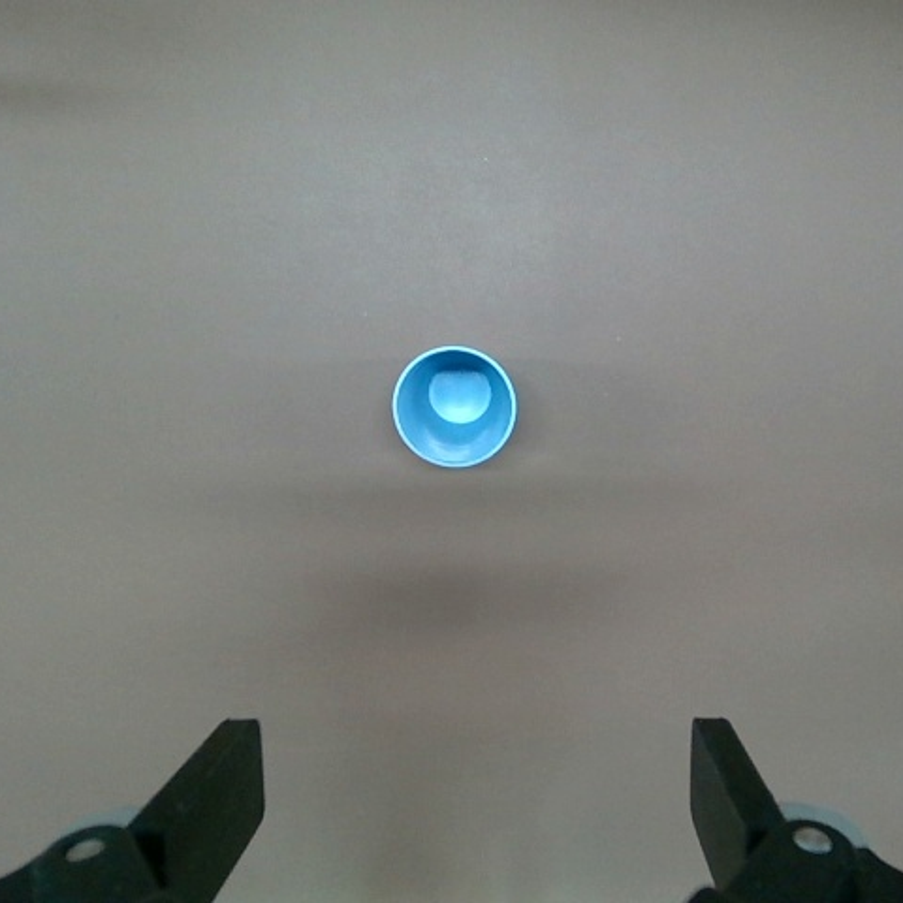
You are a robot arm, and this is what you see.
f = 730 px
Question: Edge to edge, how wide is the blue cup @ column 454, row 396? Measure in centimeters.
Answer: 8.4 cm

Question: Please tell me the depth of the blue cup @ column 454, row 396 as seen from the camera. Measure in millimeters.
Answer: 558 mm

